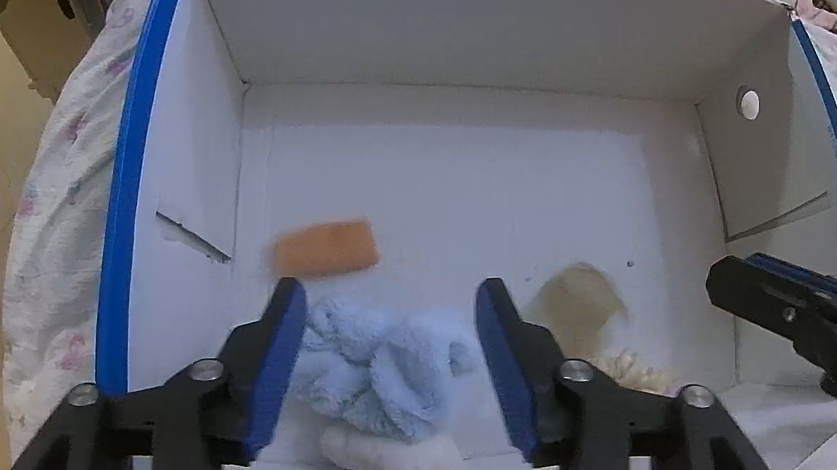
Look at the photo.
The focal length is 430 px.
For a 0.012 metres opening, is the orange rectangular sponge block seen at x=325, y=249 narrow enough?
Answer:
nope
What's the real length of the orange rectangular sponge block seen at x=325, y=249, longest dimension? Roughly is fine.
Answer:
0.06 metres
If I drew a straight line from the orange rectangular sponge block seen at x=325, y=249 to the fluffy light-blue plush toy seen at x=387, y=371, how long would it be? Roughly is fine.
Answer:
0.07 metres
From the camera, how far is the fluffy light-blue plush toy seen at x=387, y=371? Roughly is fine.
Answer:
0.16 metres
